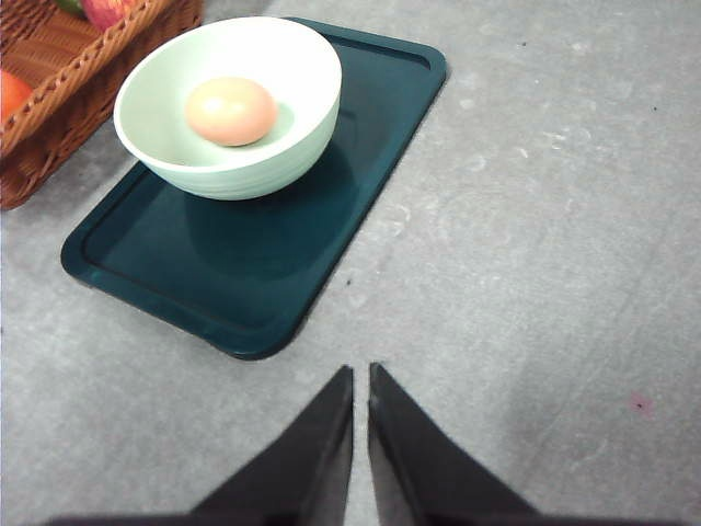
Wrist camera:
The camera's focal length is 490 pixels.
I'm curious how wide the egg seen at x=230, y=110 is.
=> 5.7 centimeters, roughly.
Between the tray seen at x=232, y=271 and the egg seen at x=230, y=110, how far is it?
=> 10.1 centimeters
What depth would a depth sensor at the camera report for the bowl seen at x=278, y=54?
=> The bowl seen at x=278, y=54 sits about 32.6 centimeters away.
